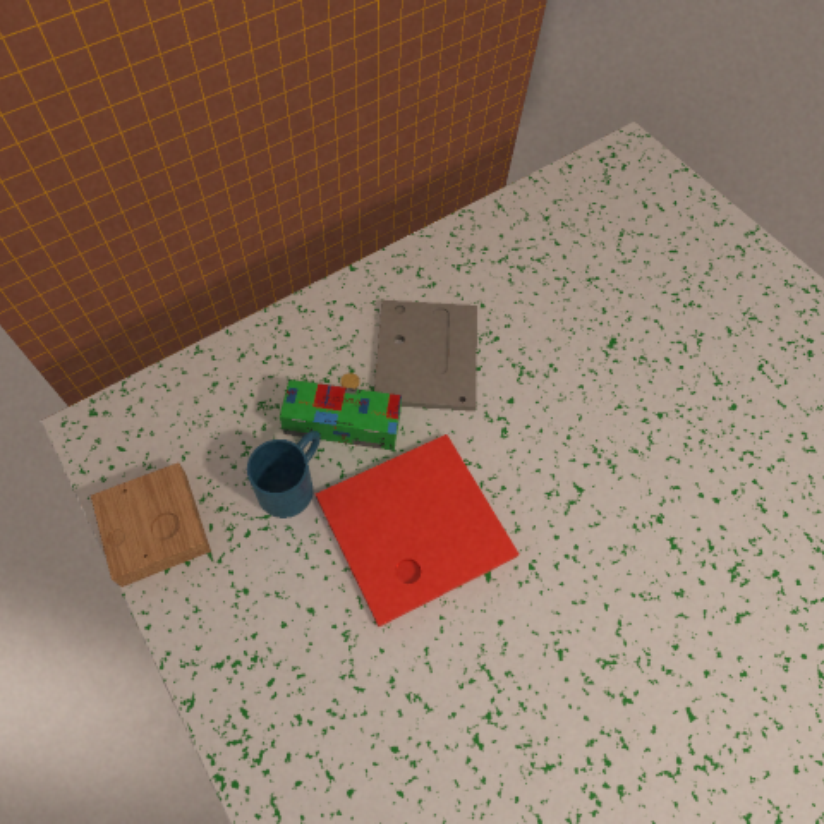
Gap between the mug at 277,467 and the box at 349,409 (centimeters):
1.1
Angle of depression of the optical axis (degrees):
62
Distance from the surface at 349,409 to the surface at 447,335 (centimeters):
19.2
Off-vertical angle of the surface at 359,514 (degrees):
90
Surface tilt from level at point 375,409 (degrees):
0
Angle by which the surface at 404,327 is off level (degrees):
1
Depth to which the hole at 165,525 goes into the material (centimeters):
0.7
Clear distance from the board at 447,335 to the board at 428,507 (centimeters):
4.1
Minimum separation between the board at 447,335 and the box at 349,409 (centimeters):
0.8
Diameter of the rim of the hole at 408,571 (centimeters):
2.9
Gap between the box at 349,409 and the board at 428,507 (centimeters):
1.3
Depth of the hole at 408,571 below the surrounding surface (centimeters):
1.1
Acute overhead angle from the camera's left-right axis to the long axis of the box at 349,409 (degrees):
8
